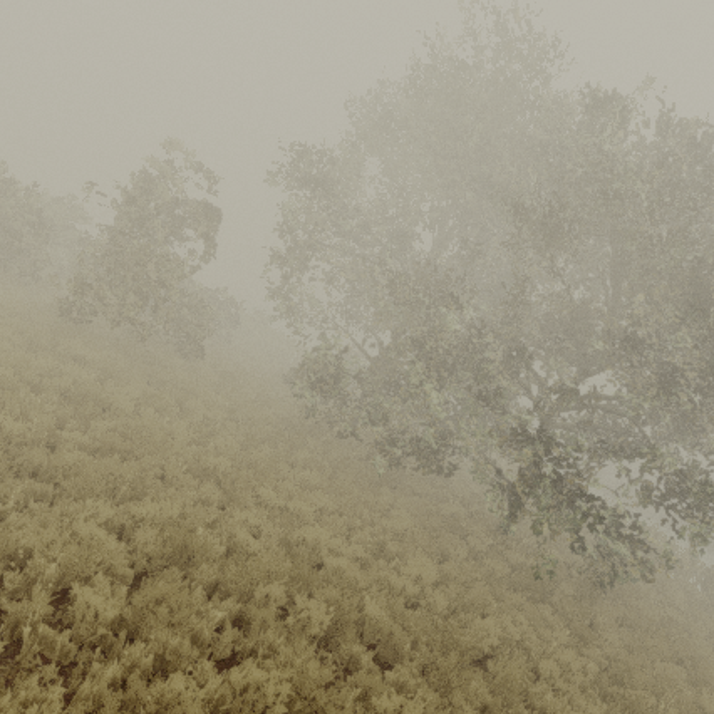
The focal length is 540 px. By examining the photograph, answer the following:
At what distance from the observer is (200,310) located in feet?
68.7

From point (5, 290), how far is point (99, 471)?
1184 cm

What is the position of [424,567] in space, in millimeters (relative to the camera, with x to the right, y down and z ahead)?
(1329, 4003, 10059)

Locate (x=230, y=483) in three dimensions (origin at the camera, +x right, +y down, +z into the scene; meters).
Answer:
(-2.30, 2.36, 10.23)

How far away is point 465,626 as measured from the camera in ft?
30.3

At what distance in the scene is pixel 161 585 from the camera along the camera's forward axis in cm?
599

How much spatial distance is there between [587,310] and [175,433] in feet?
38.3

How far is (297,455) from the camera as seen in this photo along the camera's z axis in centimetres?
1388

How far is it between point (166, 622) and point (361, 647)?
2601mm

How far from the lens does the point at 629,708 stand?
8.37m

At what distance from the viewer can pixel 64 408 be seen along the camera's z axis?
11083 mm

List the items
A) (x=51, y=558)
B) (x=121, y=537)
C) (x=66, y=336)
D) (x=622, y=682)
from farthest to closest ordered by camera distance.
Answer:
(x=66, y=336) → (x=622, y=682) → (x=121, y=537) → (x=51, y=558)

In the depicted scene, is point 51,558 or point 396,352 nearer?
point 51,558

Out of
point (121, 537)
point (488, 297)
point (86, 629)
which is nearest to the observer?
point (86, 629)

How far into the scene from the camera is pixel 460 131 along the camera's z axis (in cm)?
1689

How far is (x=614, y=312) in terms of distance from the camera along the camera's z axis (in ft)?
49.1

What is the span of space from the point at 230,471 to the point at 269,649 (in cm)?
421

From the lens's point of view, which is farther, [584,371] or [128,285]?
[128,285]

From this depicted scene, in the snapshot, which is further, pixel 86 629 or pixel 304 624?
pixel 304 624

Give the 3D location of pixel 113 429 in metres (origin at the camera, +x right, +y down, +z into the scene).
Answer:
(-4.67, 1.42, 10.91)

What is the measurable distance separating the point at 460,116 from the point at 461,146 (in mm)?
1873

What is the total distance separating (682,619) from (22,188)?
24.7m

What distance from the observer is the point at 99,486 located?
314 inches
